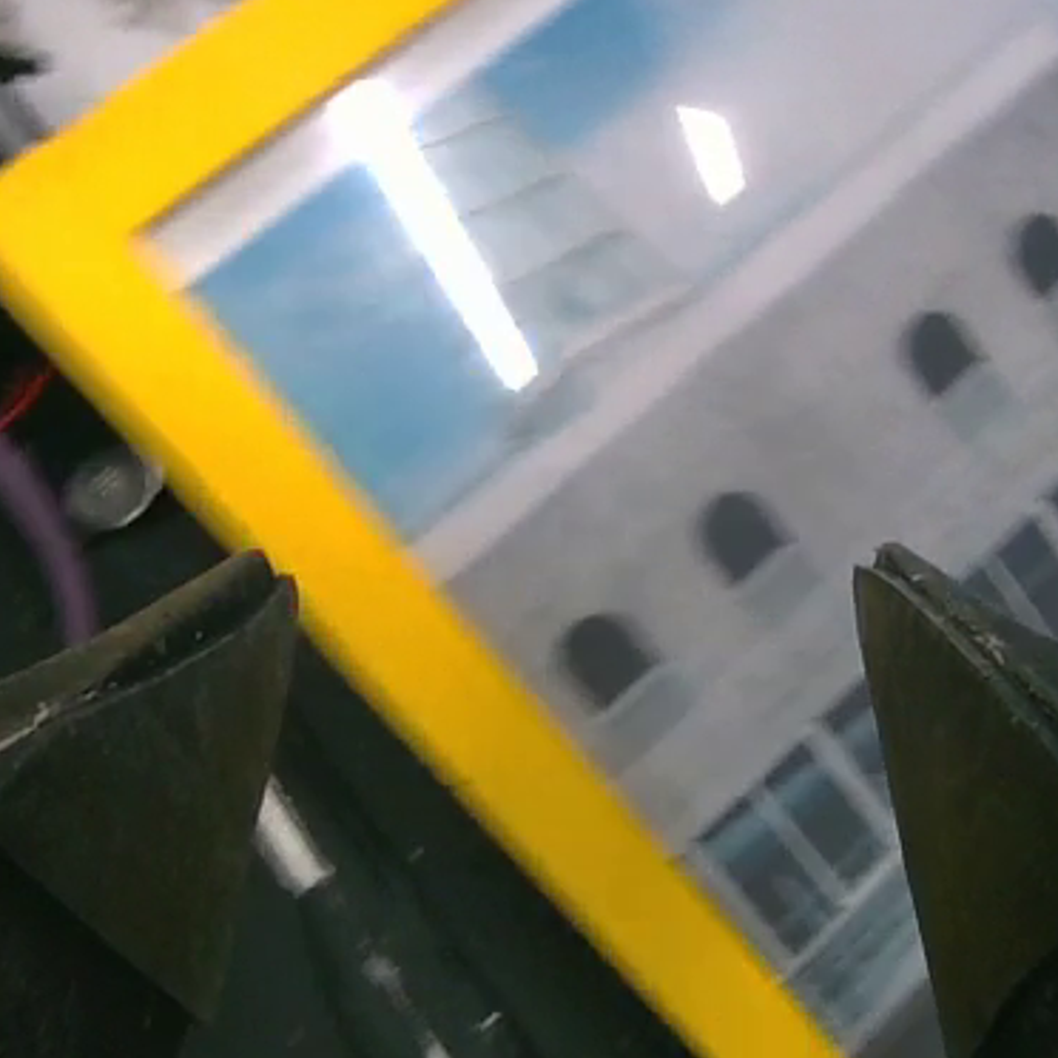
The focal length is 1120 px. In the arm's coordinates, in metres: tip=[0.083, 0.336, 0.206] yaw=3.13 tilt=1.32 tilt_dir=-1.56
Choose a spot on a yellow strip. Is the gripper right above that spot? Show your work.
Yellow strip: at (52, 228)
Going straight down, the gripper lands at: (630, 703)
Error right in the picture ≈ -0.090 m
Error up in the picture ≈ 0.066 m
Picture right, in the arm's axes = (cos(yaw), sin(yaw)) = (cos(3.13), sin(3.13)) = (-1.000, 0.012)
Picture up, in the arm's axes = (-sin(yaw), cos(yaw)) = (-0.012, -1.000)
Move = error right · picture right + error up · picture up = -0.090 · (-1.000, 0.012) + 0.066 · (-0.012, -1.000) = (0.089, -0.067) m
Target = tip + move = (0.083, 0.336) + (0.089, -0.067) = (0.172, 0.269) m
Distance to move = √(0.089² + (-0.067)²) = 0.111 m
Lined up (within 0.02 m)? 0.111 ≥ 0.02, so no
